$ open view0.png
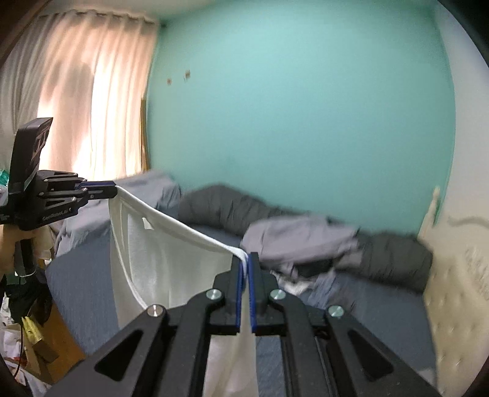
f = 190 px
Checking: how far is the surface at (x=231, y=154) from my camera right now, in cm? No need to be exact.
148
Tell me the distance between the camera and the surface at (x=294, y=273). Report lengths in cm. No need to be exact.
86
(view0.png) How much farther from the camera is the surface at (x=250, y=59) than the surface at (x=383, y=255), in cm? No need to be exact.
31
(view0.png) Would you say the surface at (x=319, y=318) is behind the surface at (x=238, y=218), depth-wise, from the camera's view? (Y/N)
N.
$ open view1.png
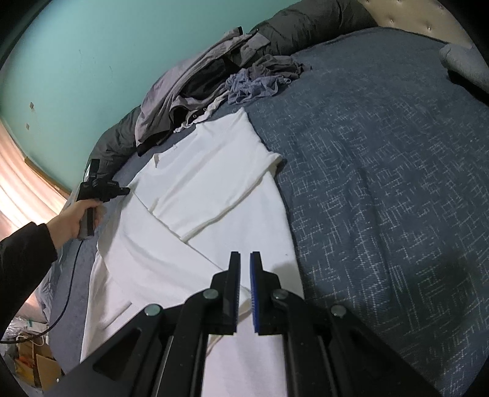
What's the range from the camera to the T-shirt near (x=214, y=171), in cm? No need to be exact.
27
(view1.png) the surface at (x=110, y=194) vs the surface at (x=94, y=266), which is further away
surface at (x=110, y=194)
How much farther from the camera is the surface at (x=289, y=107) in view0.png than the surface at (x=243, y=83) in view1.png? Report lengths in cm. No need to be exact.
71
